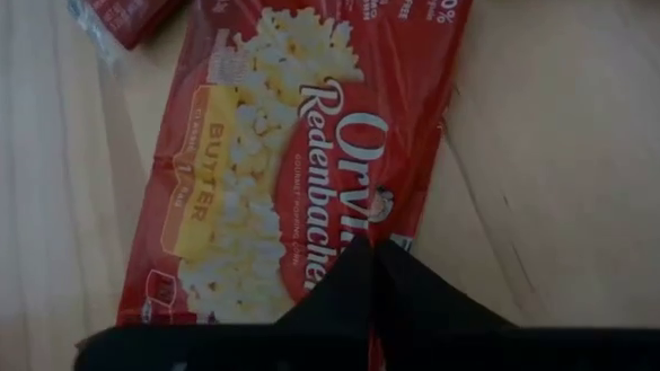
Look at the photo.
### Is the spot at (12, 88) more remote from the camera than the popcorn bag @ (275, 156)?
Yes.

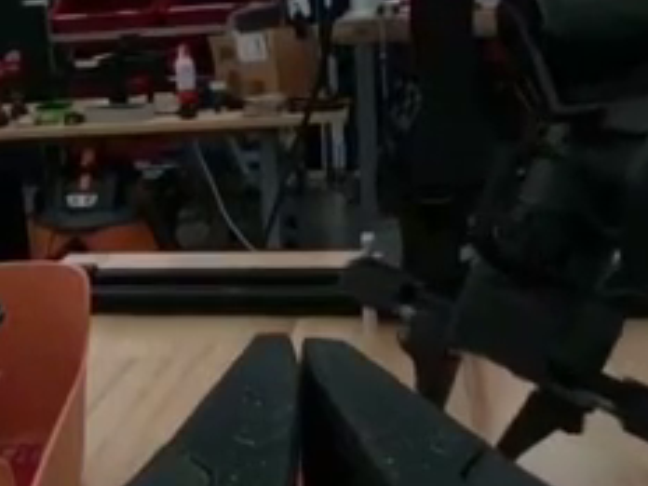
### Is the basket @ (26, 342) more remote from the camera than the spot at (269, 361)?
Yes.

